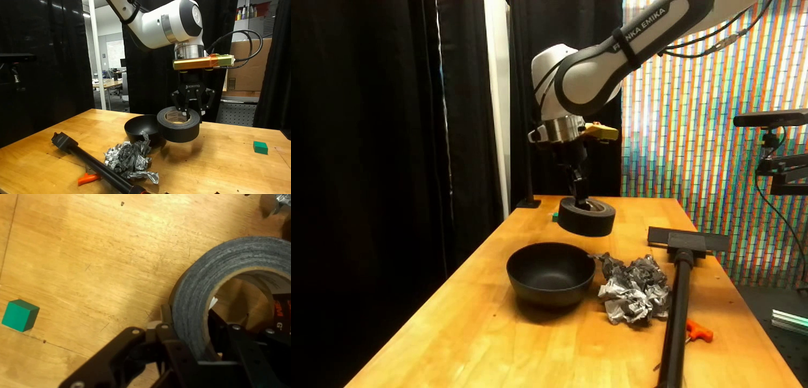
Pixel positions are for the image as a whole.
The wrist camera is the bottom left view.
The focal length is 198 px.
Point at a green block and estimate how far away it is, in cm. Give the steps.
Position in the image: (19, 315)
Endpoints: (14, 329), (25, 301)
Span in the image = √((25 - 14)² + (329 - 301)²) = 30 px
Real span ≈ 3.9 cm
Distance from the camera = focal length × real span / span in the image = 198 × 3.9 / 30 = 25.7 cm
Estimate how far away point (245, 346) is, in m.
0.100
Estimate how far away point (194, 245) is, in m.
0.268
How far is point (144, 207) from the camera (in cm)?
26.4
